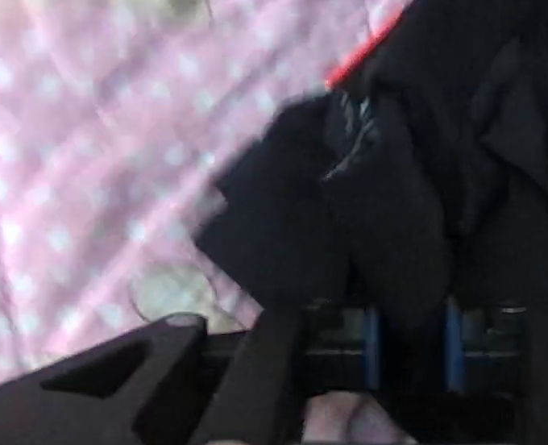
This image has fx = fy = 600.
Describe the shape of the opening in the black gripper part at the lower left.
The opening is roughly triangular, narrowing toward one end.

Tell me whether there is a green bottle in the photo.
No, there is no green bottle in the photo.

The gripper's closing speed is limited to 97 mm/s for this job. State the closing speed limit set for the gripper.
97 mm/s

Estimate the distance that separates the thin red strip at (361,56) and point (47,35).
approx. 3.8 inches

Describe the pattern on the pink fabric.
The pink fabric is covered with small pale polka dots.

